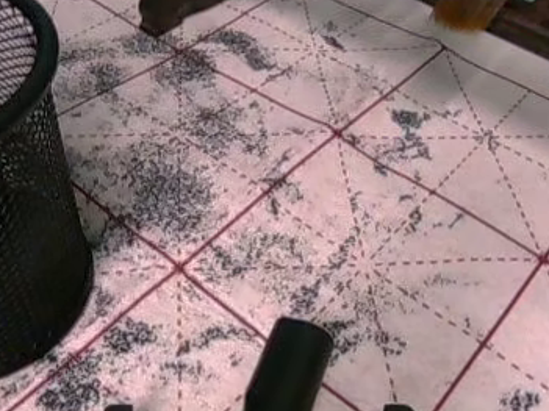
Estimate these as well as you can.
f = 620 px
Question: Work out how far the surface at (316,35) is from the marker at pixel (272,402).
Answer: About 21.7 cm.

Question: Find the real distance, not the image one, between the surface at (434,152) and the surface at (127,221).
Answer: About 13.7 cm.

Question: Based on this photo, what's the distance between the surface at (491,282) and the surface at (232,185)?
Answer: About 10.7 cm.

Question: how much deeper in the frame is the surface at (491,282) than the marker at pixel (272,402)
Answer: About 5.6 cm.

Question: The surface at (163,44) — depth?
Answer: About 31.8 cm.

Question: Figure out the depth difference between the surface at (316,35) and the closer surface at (127,221)
Answer: About 9.8 cm.

